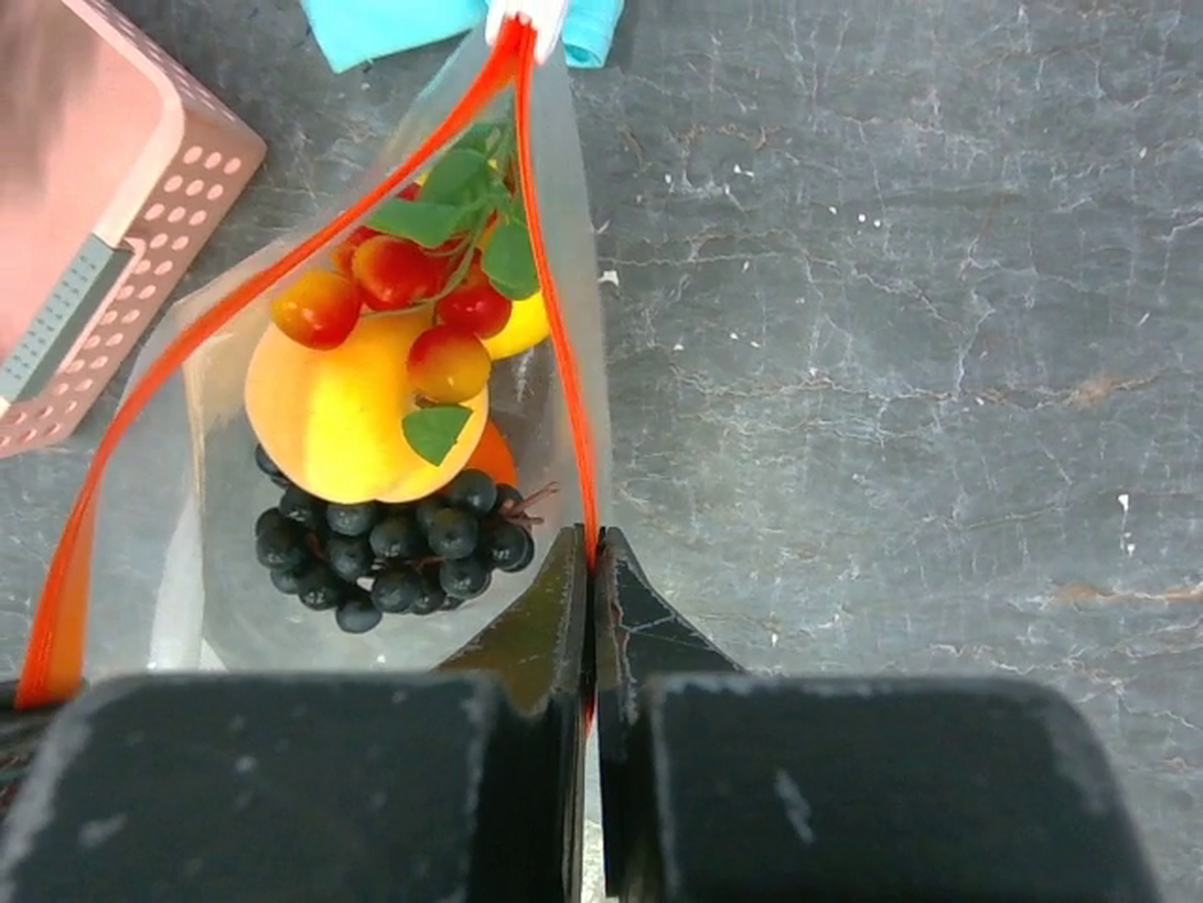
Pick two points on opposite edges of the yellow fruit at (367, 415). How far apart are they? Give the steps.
Real span ≈ 5.5 cm
Endpoints: (357, 323), (377, 497)
Apparent span = sqrt((377 - 357)^2 + (497 - 323)^2) = 175 px
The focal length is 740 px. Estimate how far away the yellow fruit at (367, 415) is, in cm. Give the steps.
Distance from the camera = focal length * real span / apparent span = 740 * 5.5 / 175 = 23.3 cm
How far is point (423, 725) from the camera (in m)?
0.033
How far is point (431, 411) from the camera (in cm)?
22.8
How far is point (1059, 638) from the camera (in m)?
0.362
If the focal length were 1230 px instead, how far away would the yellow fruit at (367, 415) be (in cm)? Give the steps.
Distance from the camera = focal length * real span / apparent span = 1230 * 5.5 / 175 = 38.7 cm
